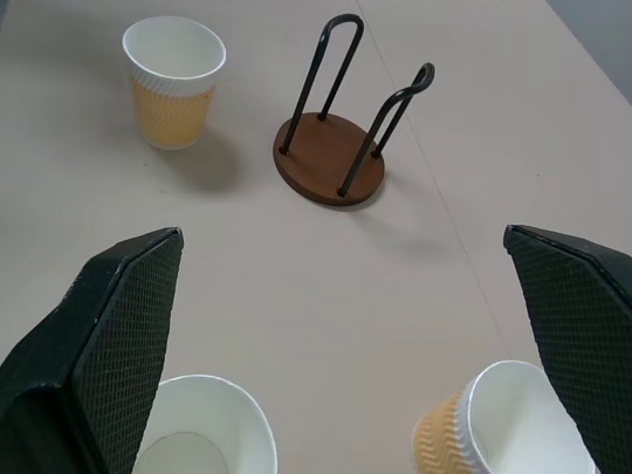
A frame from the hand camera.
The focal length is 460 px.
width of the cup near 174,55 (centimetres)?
Probably around 6.4 centimetres.
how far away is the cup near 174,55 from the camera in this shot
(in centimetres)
I'd say 36.5 centimetres.
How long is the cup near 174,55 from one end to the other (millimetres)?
Roughly 98 millimetres.
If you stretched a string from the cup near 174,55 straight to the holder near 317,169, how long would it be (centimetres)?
My estimate is 14.9 centimetres.
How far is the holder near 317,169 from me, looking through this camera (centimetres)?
40.0 centimetres.
